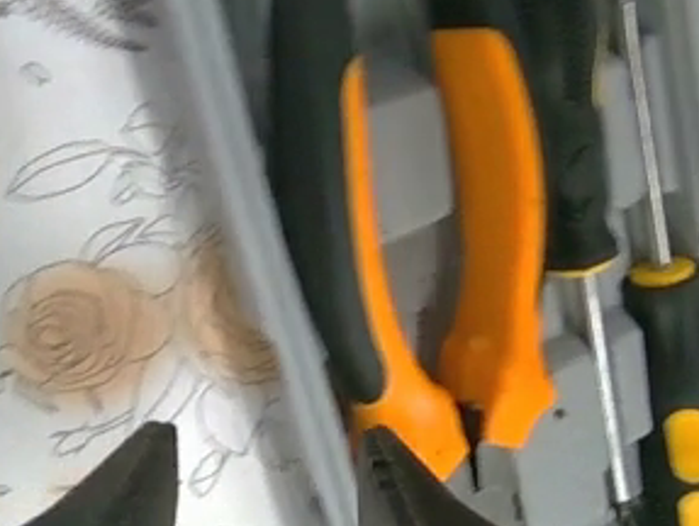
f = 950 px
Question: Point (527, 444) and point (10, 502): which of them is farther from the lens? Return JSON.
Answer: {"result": "point (527, 444)"}

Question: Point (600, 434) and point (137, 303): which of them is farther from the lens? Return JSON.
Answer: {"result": "point (600, 434)"}

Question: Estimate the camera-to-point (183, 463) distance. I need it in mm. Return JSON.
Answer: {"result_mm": 196}

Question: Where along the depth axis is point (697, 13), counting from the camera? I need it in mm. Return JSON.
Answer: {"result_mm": 215}

